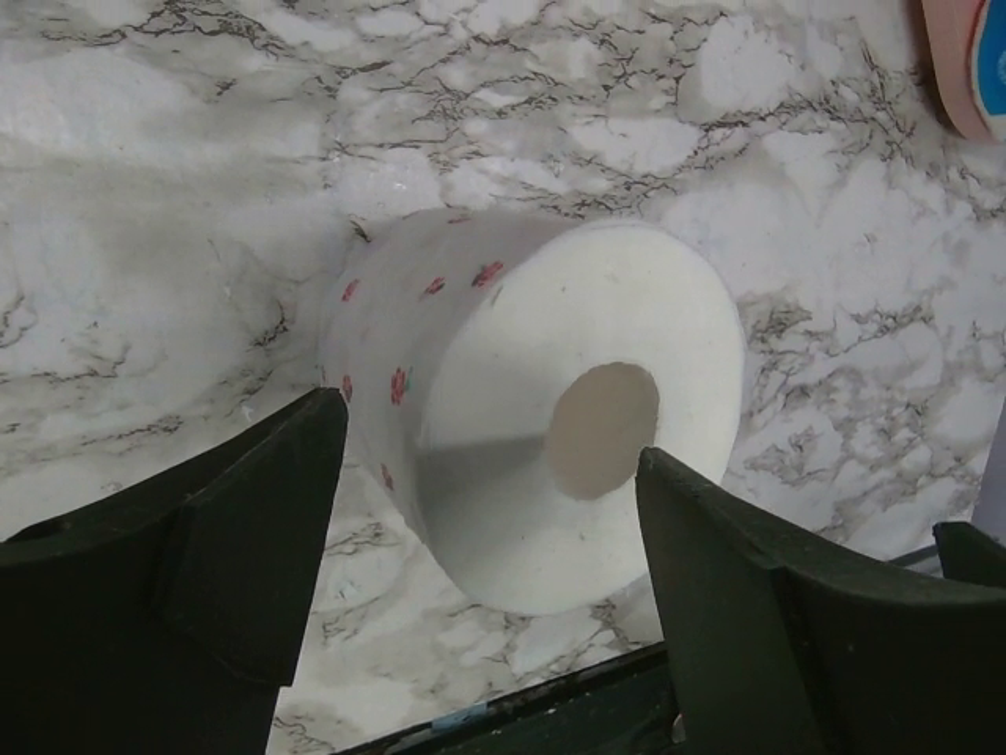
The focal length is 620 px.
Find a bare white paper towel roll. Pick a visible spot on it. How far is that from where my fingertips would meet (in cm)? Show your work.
Where the fingertips would meet: pixel (480, 463), depth ≈ 14.9 cm
Bare white paper towel roll: pixel (508, 353), depth ≈ 14.7 cm
Forward = object depth − fingertip depth = 14.7 − 14.9 = -0.2 cm
Right of the fingertips ≈ 0.7 cm
Down from the fingertips ≈ -2.6 cm
Total distance = √(forward² + right² + down²) = √((-0.2)² + 0.7² + (-2.6)²) = 2.7 cm
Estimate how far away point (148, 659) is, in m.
0.069
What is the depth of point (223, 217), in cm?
21.2
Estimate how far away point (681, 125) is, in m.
0.295
